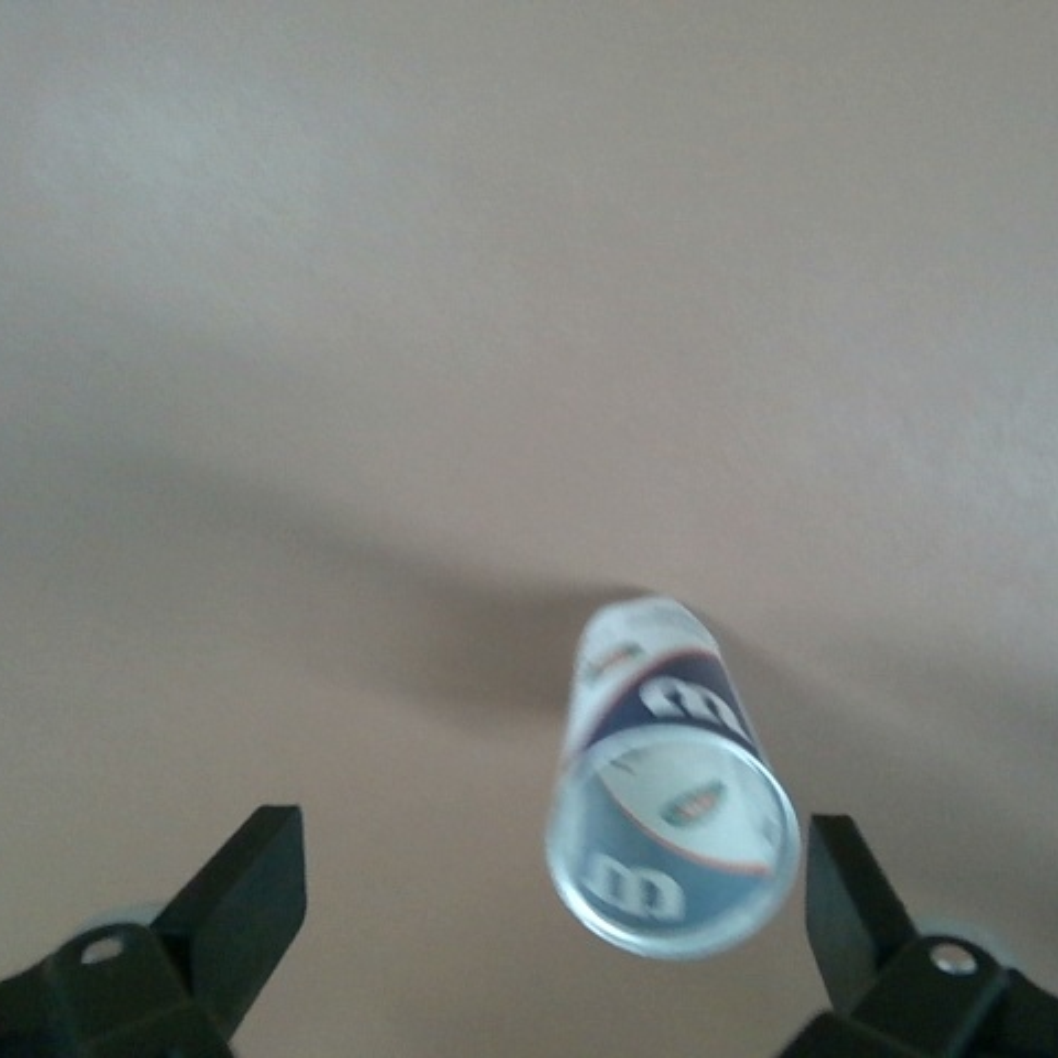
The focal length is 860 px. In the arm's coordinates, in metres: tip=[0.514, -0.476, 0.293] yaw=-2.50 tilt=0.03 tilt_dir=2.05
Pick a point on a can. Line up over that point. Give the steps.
Can: at (640, 880)
Where the gripper would land: (595, 586)
Error right in the picture ~ 0.018 m
Error up in the picture ~ -0.076 m
Picture right, in the arm's axes = (cos(yaw), sin(yaw)) = (cos(-2.50), sin(-2.50)) = (-0.801, -0.598)
Picture up, in the arm's axes = (-sin(yaw), cos(yaw)) = (0.598, -0.801)
Move = error right * picture right + error up * picture up = 0.018 * (-0.801, -0.598) + (-0.076) * (0.598, -0.801) = (-0.060, 0.050) m
New position = tip + move = (0.514, -0.476) + (-0.060, 0.050) = (0.454, -0.426) m
Distance to move = sqrt((-0.060)**2 + 0.050**2) = 0.078 m
Lined up before the move (within 0.02 m)? 0.078 >= 0.02, so no
